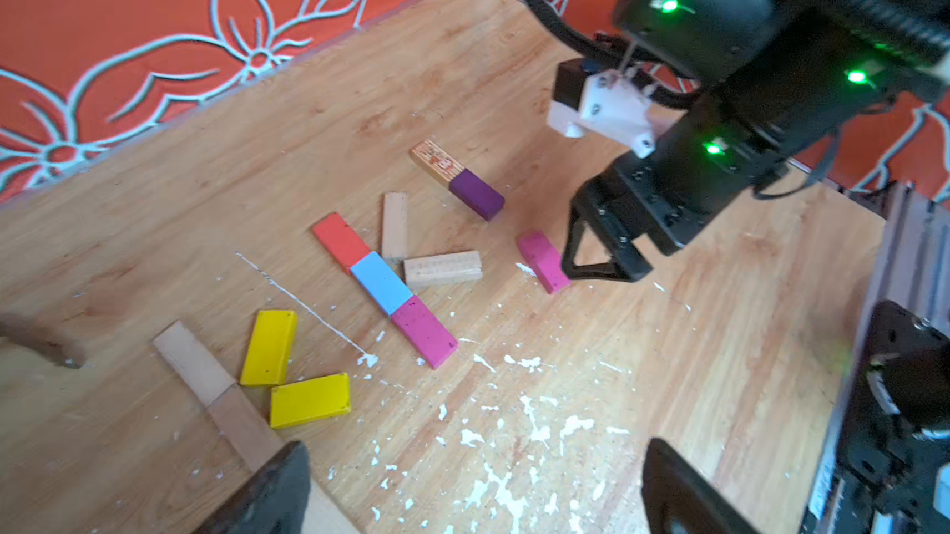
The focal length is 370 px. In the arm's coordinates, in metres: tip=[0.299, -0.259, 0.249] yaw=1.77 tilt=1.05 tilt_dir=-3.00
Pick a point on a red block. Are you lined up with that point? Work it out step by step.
Red block: at (334, 234)
Going straight down, the gripper lands at: (449, 489)
Offset right in the picture ≈ -0.123 m
Offset up in the picture ≈ 0.204 m
Picture right, in the arm's axes = (cos(yaw), sin(yaw)) = (cos(1.77), sin(1.77)) = (-0.198, 0.980)
Picture up, in the arm's axes = (-sin(yaw), cos(yaw)) = (-0.980, -0.198)
Move = offset right × picture right + offset up × picture up = -0.123 × (-0.198, 0.980) + 0.204 × (-0.980, -0.198) = (-0.176, -0.161) m
Target = tip + move = (0.299, -0.259) + (-0.176, -0.161) = (0.123, -0.420) m
Distance to move = √((-0.176)² + (-0.161)²) = 0.239 m
Lined up (within 0.02 m)? 0.239 ≥ 0.02, so no
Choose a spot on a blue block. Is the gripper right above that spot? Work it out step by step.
Blue block: at (372, 270)
Going straight down, the gripper lands at: (449, 489)
Offset right in the picture ≈ -0.080 m
Offset up in the picture ≈ 0.167 m
Picture right, in the arm's axes = (cos(yaw), sin(yaw)) = (cos(1.77), sin(1.77)) = (-0.198, 0.980)
Picture up, in the arm's axes = (-sin(yaw), cos(yaw)) = (-0.980, -0.198)
Move = offset right × picture right + offset up × picture up = -0.080 × (-0.198, 0.980) + 0.167 × (-0.980, -0.198) = (-0.148, -0.111) m
Target = tip + move = (0.299, -0.259) + (-0.148, -0.111) = (0.151, -0.370) m
Distance to move = √((-0.148)² + (-0.111)²) = 0.185 m
Lined up (within 0.02 m)? 0.185 ≥ 0.02, so no
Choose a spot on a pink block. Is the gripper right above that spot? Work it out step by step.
Pink block: at (427, 333)
Going straight down, the gripper lands at: (449, 489)
Offset right in the picture ≈ -0.025 m
Offset up in the picture ≈ 0.111 m
Picture right, in the arm's axes = (cos(yaw), sin(yaw)) = (cos(1.77), sin(1.77)) = (-0.198, 0.980)
Picture up, in the arm's axes = (-sin(yaw), cos(yaw)) = (-0.980, -0.198)
Move = offset right × picture right + offset up × picture up = -0.025 × (-0.198, 0.980) + 0.111 × (-0.980, -0.198) = (-0.104, -0.046) m
Target = tip + move = (0.299, -0.259) + (-0.104, -0.046) = (0.195, -0.305) m
Distance to move = √((-0.104)² + (-0.046)²) = 0.114 m
Lined up (within 0.02 m)? 0.114 ≥ 0.02, so no
